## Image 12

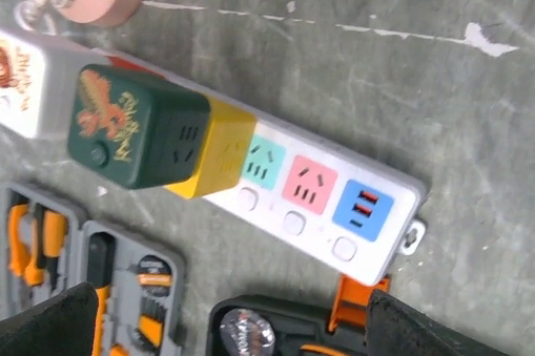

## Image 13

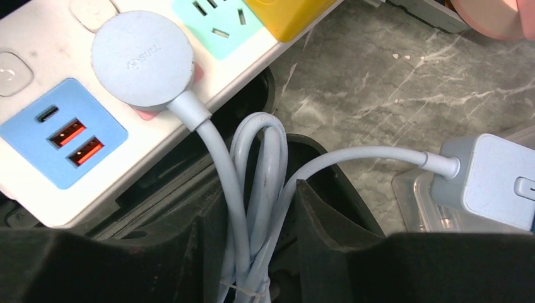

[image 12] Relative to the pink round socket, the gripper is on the right.
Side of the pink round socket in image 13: right.
